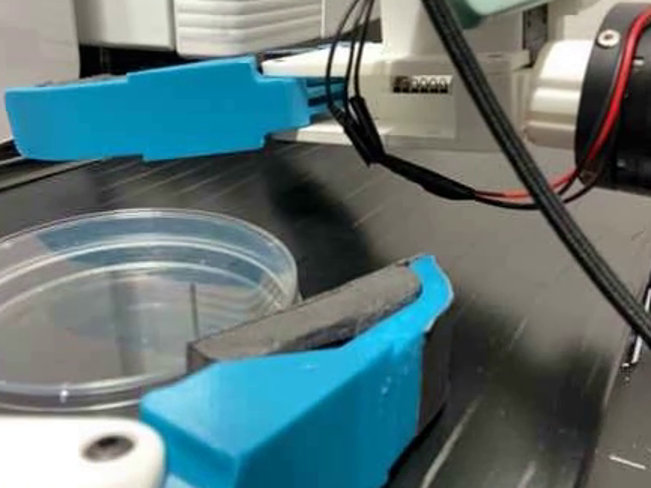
Prompt: Find the depth of point <529, 119>.
(A) 14.8 centimetres
(B) 10.3 centimetres
(C) 30.9 centimetres
(D) 21.4 centimetres
Response: D

Prompt: Quick one: depth of point <66, 150>?
(A) 36.1 centimetres
(B) 16.1 centimetres
(C) 10.7 centimetres
(D) 24.1 centimetres
Response: D

Prompt: Does point <514, 54> lie farther from the camera than point <296, 14>?
(A) Yes
(B) No
Response: B

Prompt: How far back is point <69, 35> relative to point <436, 62>, as seen by the camera?
(A) 13.7 centimetres
(B) 29.0 centimetres
Response: A

Prompt: How far off is point <253, 42> from whoever took this picture?
(A) 92.2 centimetres
(B) 60.1 centimetres
(C) 39.1 centimetres
(D) 141.6 centimetres
Response: C

Prompt: I want to know how far point <514, 54> is from point <66, 150>.
(A) 11.2 centimetres
(B) 15.7 centimetres
Response: B

Prompt: Now find how far point <296, 14> is from point <436, 62>.
(A) 23.9 centimetres
(B) 10.9 centimetres
Response: A

